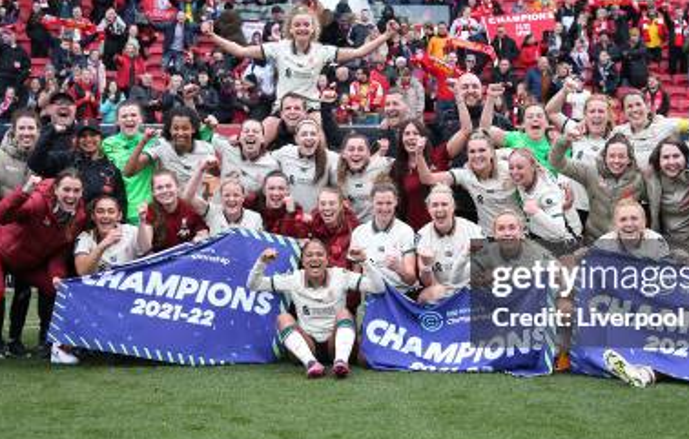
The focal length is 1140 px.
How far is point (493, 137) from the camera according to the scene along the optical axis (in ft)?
30.4

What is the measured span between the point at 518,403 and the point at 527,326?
53.7 inches

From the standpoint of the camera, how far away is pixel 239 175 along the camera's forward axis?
921 cm

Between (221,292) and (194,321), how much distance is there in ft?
0.95

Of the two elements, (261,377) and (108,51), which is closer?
(261,377)

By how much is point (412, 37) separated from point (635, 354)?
12.7 meters

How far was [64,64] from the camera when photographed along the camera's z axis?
18835mm

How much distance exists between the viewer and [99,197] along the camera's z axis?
8677 mm

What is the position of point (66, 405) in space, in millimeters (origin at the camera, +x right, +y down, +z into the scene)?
(-1598, 1067, 6643)

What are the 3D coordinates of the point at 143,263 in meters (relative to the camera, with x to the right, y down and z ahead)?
(-1.48, 0.32, 8.44)

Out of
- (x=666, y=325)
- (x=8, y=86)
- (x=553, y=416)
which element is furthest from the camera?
(x=8, y=86)

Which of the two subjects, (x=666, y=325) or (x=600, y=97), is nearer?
(x=666, y=325)

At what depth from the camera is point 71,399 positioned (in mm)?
6827

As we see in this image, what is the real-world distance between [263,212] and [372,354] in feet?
5.24

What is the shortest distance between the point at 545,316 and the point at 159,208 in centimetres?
305

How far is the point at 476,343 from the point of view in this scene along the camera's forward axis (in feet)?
26.4

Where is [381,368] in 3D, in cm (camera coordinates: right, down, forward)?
(27, 106, 811)

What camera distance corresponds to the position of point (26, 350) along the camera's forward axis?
901 centimetres

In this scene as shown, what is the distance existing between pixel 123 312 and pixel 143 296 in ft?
0.61

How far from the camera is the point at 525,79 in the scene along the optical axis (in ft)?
59.6

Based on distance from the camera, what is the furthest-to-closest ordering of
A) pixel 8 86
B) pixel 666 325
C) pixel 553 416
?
pixel 8 86
pixel 666 325
pixel 553 416

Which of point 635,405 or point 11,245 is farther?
point 11,245

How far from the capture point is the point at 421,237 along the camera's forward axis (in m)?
8.45
